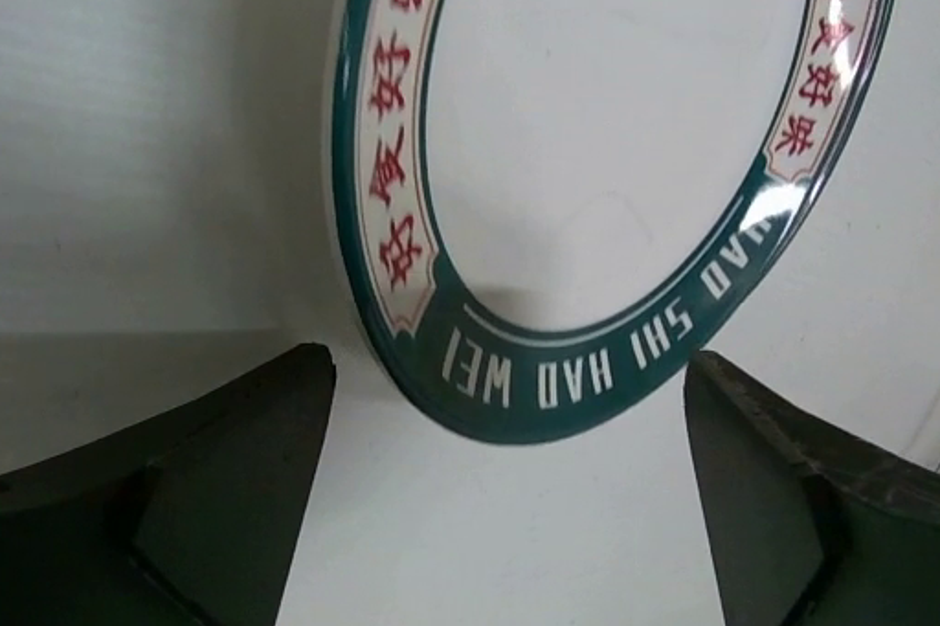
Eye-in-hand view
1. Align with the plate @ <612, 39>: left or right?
Right
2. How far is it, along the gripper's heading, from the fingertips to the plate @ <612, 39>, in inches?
2.7 inches
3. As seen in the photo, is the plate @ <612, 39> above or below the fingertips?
Above
